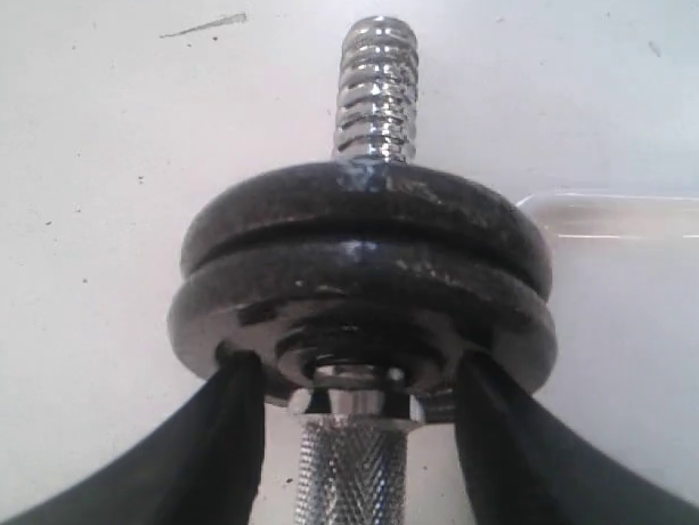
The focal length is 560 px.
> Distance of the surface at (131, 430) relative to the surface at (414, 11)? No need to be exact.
A string stretched from the surface at (414, 11) to the surface at (131, 430) would measure 21 cm.
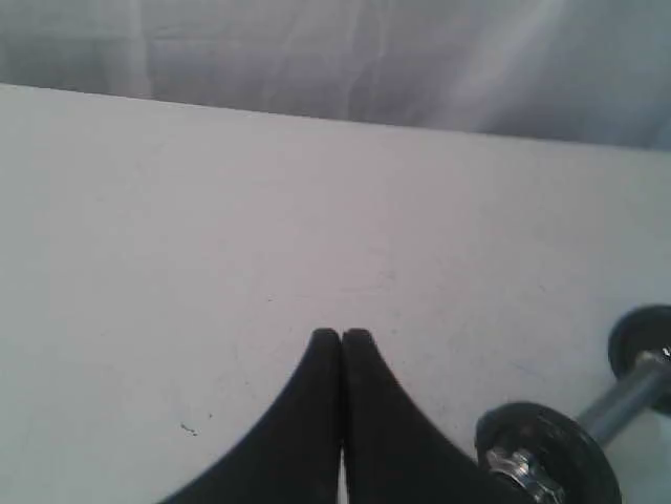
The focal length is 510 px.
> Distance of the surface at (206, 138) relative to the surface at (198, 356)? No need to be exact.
A string stretched from the surface at (198, 356) to the surface at (206, 138) would measure 33 cm.
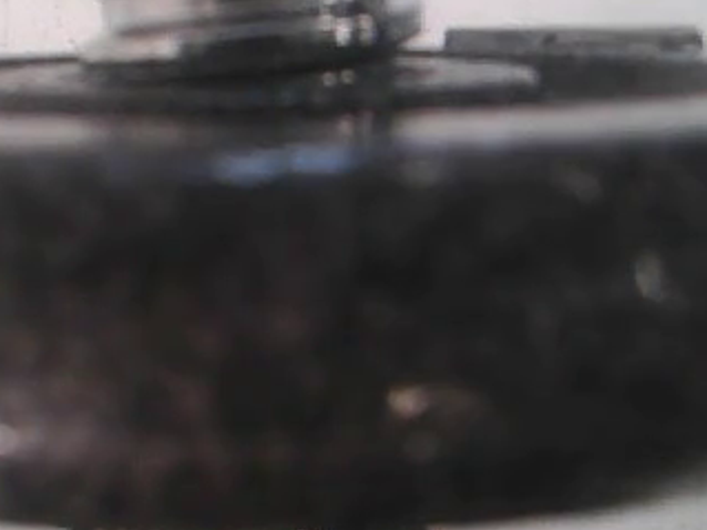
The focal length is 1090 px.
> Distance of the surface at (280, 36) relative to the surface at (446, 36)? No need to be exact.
A string stretched from the surface at (446, 36) to the surface at (280, 36) would measure 14 cm.
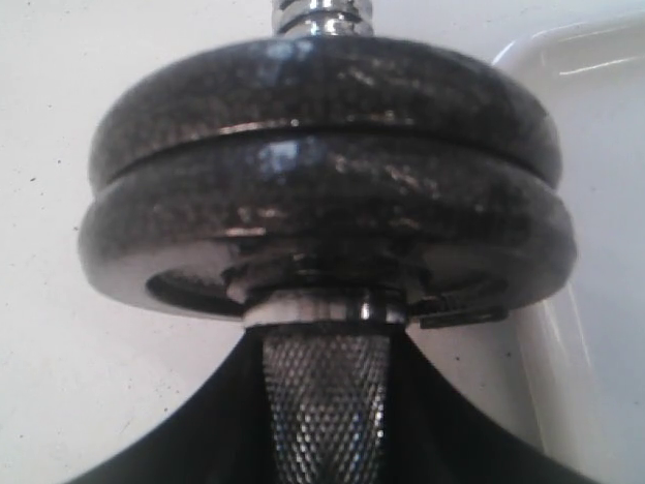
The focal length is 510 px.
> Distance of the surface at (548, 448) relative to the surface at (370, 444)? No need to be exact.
A string stretched from the surface at (370, 444) to the surface at (548, 448) would measure 9 cm.
